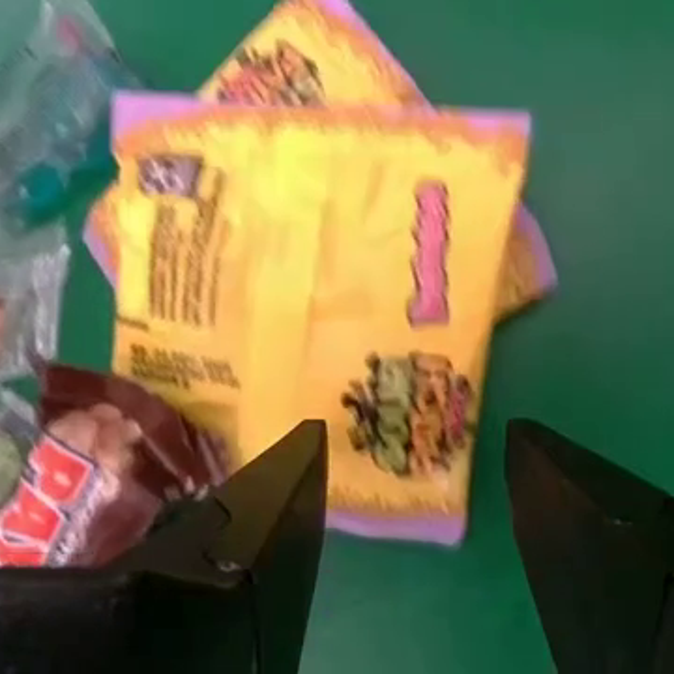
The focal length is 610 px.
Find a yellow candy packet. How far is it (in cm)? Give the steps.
Pixel: (309, 274)
Edge pixels: (121, 271), (490, 332)
Size in pixels = √((490 - 121)² + (332 - 271)²) = 374 px
Actual size ≈ 7.6 cm
Depth = focal length · actual size / size in pixels = 610 · 7.6 / 374 = 12.4 cm
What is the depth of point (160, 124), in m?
0.123
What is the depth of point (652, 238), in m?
0.118
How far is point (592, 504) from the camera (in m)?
0.072
